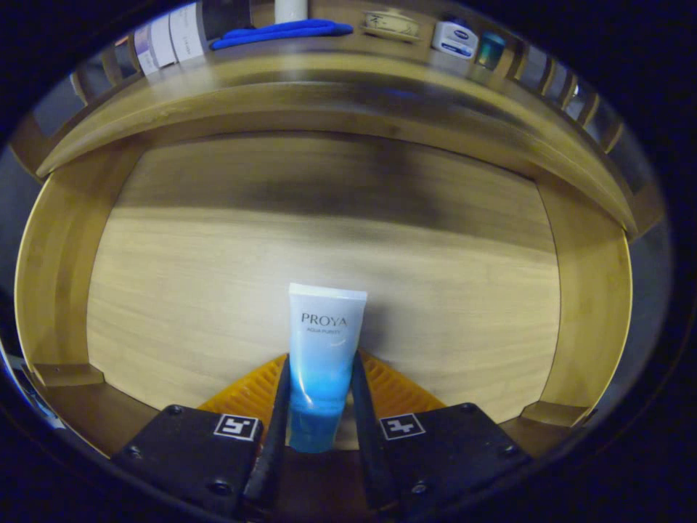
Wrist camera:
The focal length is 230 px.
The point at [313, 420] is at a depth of 10.5 centimeters.
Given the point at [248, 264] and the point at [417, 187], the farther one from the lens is the point at [417, 187].
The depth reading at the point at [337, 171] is 18.9 centimeters.
